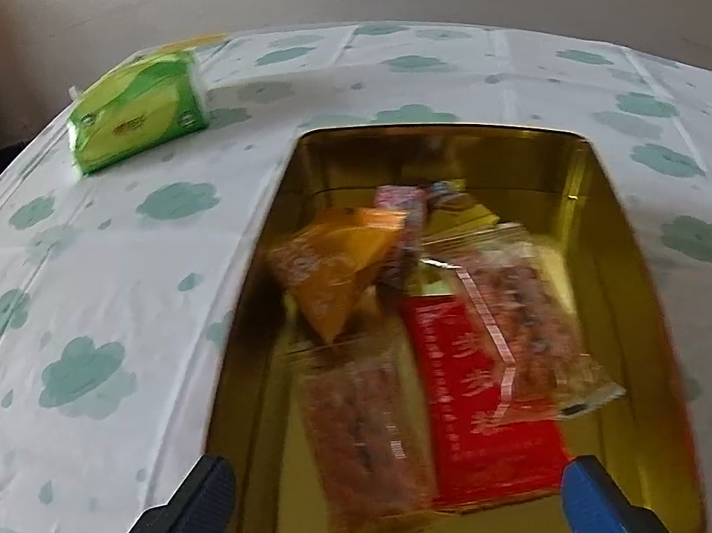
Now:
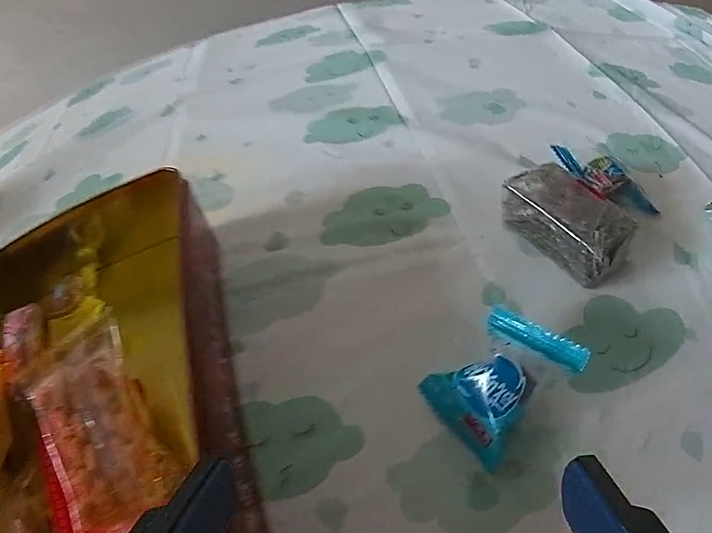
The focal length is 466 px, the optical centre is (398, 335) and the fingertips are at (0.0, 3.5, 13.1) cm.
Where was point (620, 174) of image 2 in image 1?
out of view
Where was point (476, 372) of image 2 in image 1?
out of view
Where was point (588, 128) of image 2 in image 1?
out of view
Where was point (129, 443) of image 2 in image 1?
[564, 333]
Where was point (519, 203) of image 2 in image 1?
out of view
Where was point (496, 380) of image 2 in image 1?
out of view
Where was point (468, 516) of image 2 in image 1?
out of view
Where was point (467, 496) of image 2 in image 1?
out of view
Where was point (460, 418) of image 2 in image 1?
out of view
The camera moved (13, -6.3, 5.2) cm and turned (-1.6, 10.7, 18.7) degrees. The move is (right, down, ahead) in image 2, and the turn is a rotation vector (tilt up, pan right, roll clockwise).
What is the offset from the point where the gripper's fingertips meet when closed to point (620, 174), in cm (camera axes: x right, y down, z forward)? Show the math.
Match in image 1: out of view, so can't triangulate
Depth by eye ≈ 21.5 cm
Right of the camera ≈ 11.7 cm
Down from the camera ≈ -8.5 cm
From the fingertips = (right, down, depth) - fingertips = (11.7, -8.5, 21.5) - (0.0, 3.5, 13.1) = (11.7, -12.0, 8.4) cm
Between the fingers? no
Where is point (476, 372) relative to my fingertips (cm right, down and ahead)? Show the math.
Match in image 1: out of view, so can't triangulate
Depth by eye ≈ 16.3 cm
Right of the camera = (x - centre x) × depth / focal length = (476 - 398) × 16.3 / 466 = 2.7 cm
Down from the camera = (y - centre y) × depth / focal length = (372 - 335) × 16.3 / 466 = 1.3 cm
From the fingertips = (right, down, depth) - fingertips = (2.7, 1.3, 16.3) - (0.0, 3.5, 13.1) = (2.7, -2.2, 3.2) cm
Between the fingers? no
